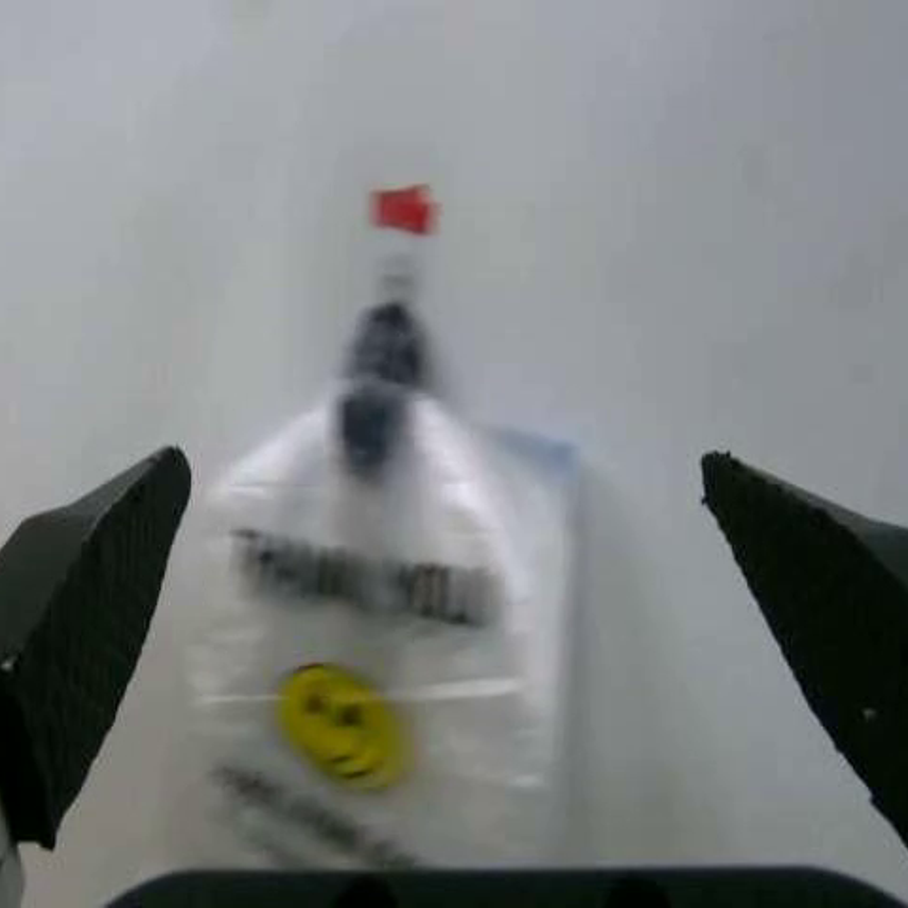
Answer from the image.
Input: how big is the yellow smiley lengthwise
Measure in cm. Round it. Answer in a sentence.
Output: Measured end to end, the yellow smiley is approximately 11 centimeters.
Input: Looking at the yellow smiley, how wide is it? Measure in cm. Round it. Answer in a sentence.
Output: The real-world width of the yellow smiley is close to 7 centimeters.
